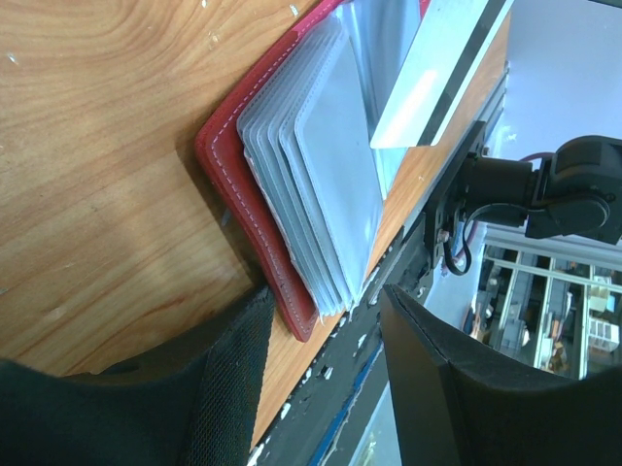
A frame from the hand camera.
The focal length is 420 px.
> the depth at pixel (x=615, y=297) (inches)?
172.8
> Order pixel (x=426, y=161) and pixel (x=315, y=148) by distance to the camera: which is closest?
pixel (x=315, y=148)
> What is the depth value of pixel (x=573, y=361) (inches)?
158.1
